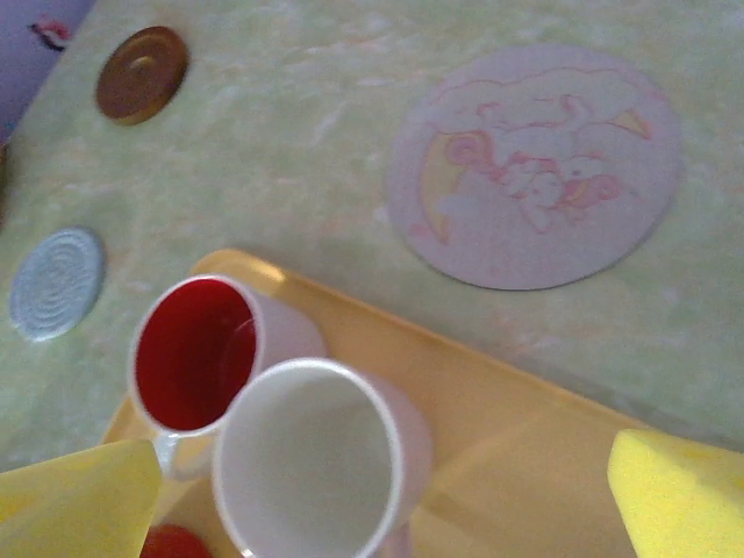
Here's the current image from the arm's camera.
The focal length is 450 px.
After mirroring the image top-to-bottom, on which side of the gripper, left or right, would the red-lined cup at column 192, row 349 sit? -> Left.
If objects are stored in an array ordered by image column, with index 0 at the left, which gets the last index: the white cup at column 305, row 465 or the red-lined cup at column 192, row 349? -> The white cup.
